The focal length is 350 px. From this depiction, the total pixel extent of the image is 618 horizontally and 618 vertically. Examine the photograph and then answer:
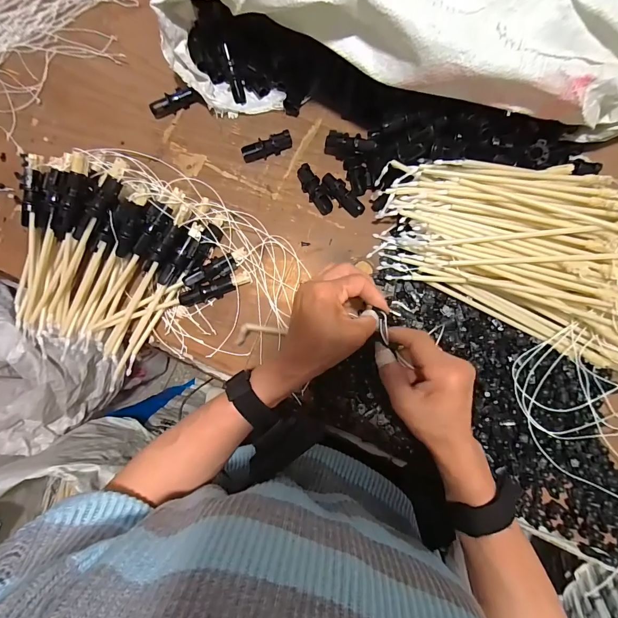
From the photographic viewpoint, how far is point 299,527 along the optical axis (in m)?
0.230

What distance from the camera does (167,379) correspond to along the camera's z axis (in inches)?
42.75

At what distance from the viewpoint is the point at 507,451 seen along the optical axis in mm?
381

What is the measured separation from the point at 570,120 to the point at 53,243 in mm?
592

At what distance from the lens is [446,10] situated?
292 millimetres

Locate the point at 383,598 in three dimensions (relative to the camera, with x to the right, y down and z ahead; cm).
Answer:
(4.3, 16.7, 20.7)

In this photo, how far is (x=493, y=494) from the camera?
0.292m

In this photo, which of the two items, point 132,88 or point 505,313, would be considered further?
point 132,88

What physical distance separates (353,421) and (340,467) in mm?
52

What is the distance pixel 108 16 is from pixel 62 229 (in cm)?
35.3

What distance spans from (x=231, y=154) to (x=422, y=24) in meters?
0.273

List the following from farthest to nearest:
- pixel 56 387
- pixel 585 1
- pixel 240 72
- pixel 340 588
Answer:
pixel 56 387 → pixel 240 72 → pixel 585 1 → pixel 340 588

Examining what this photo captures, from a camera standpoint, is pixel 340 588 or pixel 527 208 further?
pixel 527 208

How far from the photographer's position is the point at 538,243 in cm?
36.7

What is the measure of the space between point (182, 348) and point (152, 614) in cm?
28.5

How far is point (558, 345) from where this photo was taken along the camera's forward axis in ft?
1.289

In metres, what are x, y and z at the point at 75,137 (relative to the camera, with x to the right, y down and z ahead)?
(-0.335, -0.247, 0.490)

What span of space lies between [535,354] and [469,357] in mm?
70

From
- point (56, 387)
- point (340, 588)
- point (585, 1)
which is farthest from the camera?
point (56, 387)

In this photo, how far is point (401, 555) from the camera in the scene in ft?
0.815

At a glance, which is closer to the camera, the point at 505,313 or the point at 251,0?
the point at 251,0

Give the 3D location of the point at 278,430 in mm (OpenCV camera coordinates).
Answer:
(-26, 104, 300)

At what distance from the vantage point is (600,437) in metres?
0.387
